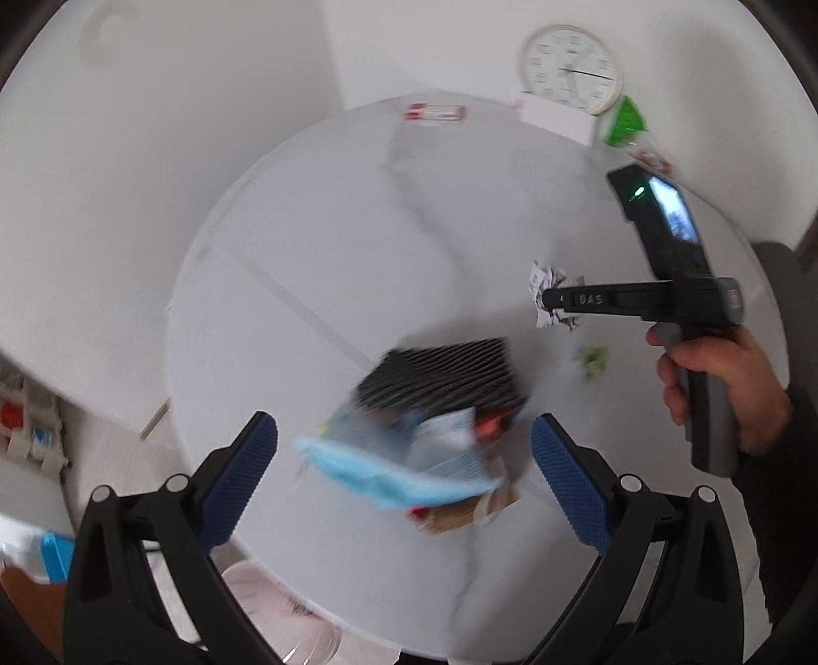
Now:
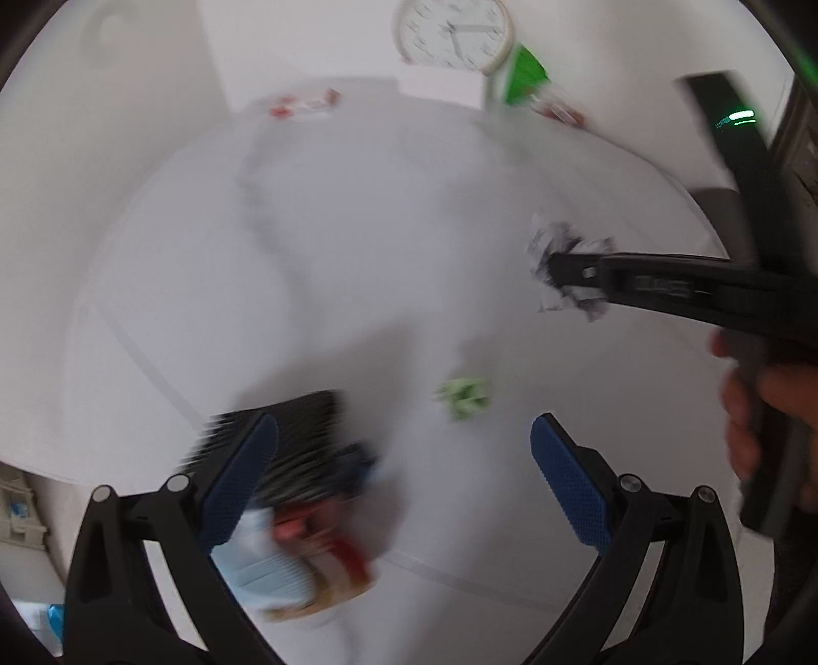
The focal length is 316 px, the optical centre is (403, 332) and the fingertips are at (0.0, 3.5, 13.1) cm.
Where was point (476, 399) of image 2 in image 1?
[600, 363]
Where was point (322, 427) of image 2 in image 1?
[502, 360]
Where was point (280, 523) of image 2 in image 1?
[478, 423]
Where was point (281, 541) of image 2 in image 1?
[479, 437]
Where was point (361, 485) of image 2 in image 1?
[512, 419]
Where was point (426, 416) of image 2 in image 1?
[565, 370]
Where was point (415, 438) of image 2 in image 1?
[557, 386]
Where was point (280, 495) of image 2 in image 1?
[478, 402]
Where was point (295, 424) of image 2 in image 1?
[475, 357]
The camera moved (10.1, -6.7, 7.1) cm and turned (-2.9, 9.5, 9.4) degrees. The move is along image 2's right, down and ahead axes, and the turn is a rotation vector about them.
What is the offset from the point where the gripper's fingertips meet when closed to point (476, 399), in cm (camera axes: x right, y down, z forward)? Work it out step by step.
Match in image 1: (600, 363)
Lens distortion: large, but it mostly cancels out here
With the camera's turn undone = (600, 363) rotated by (2.9, -9.5, -9.4) degrees = (534, 319)
Shift in y = 319 - 399 = -80 px
Pixels from centre = 319 - 332 = -13 px
Depth = (focal length * move down - pixels from centre * move ahead) / shift = (316 * (-6.7) - (-13) * 7.1) / (-80) = (-2117.2 - (-92.3)) / (-80) = -2024.9 / (-80) = 25.3 cm
Right of the camera: about 6.0 cm
Down from the camera: about 5.6 cm
Offset = (right, down, depth) - fingertips = (6.0, 5.6, 25.3) - (0.0, 3.5, 13.1) = (6.0, 2.1, 12.2) cm
Between the fingers? no
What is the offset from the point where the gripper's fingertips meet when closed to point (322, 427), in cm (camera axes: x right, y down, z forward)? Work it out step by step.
Match in image 1: (502, 360)
Lens distortion: small
With the camera's turn undone = (502, 360) rotated by (2.9, -9.5, -9.4) degrees = (449, 332)
Shift in x = 449 - 322 = 127 px
Pixels from centre = 449 - 403 = 46 px
Depth = (focal length * move right - pixels from centre * move ahead) / shift = (316 * 10.1 - 46 * 7.1) / 127 = (3191.6 - 326.6) / 127 = 2865 / 127 = 22.6 cm
Right of the camera: about -6.1 cm
Down from the camera: about 7.2 cm
Offset = (right, down, depth) - fingertips = (-6.1, 7.2, 22.6) - (0.0, 3.5, 13.1) = (-6.1, 3.7, 9.5) cm
Between the fingers? no
